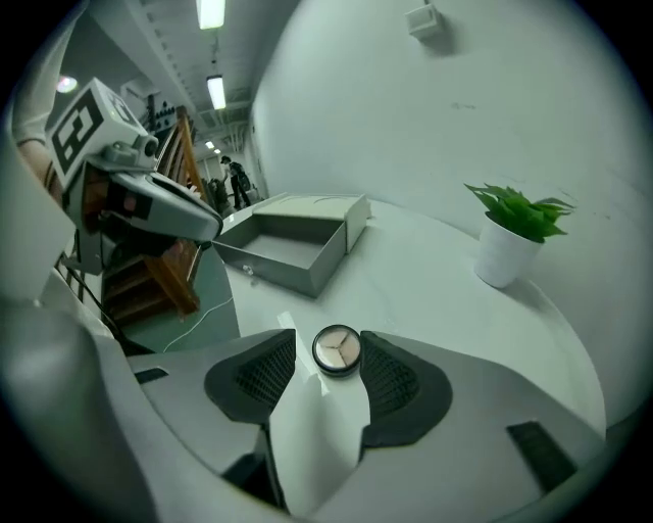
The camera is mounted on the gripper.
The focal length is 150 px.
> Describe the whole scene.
A gripper reaches over a rounded white table holding an open grey box and a green plant in a white pot, next to a plain pale wall. On the left are another device with a black-and-white square marker and some wooden structures. Ceiling lights run along the room, and a dark figure is visible in the background.
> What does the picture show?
A gripper's two black fingertips are on either side of a small round item with a three-part pale face, above a white table with a box and a plant.
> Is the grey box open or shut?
The grey box is open.
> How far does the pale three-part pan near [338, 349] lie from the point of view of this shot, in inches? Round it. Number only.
5
